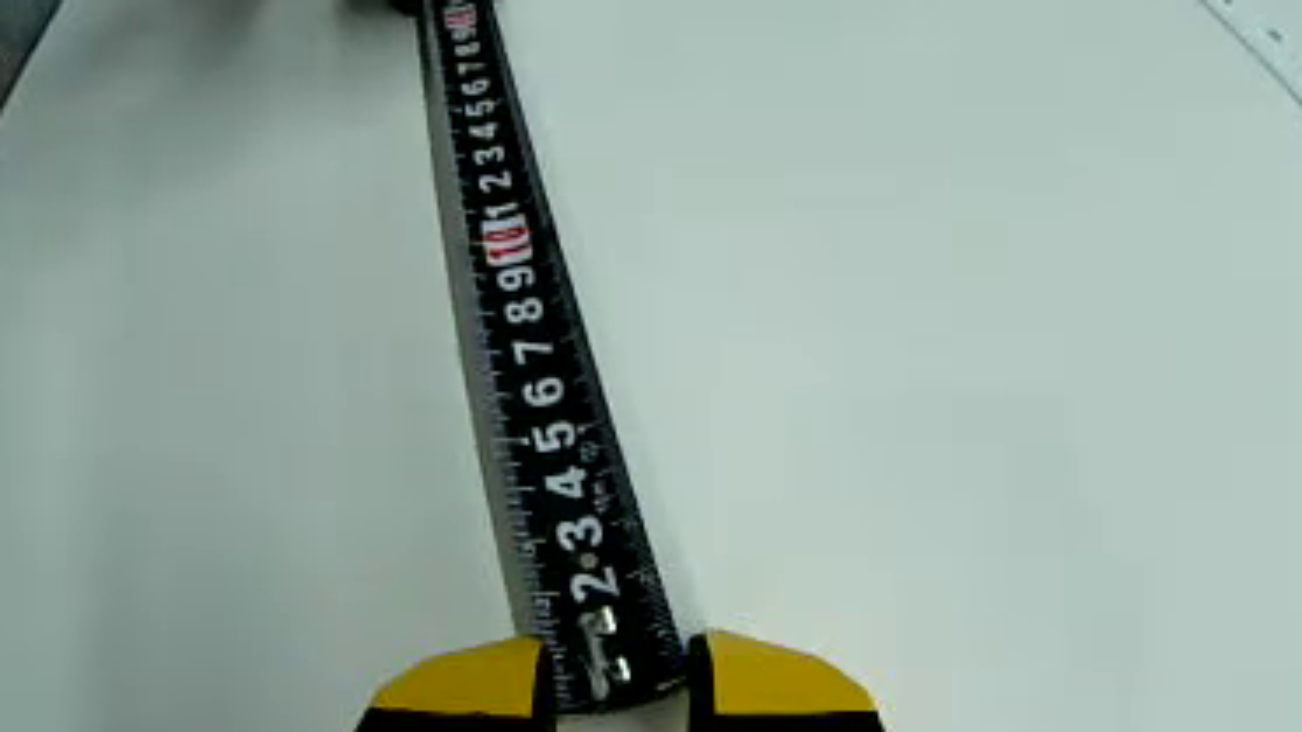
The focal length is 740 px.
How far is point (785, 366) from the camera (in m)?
0.160
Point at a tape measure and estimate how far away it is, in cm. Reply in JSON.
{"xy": [582, 562], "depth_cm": 11.8}
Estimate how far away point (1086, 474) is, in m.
0.142
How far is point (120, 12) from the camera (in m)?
0.270
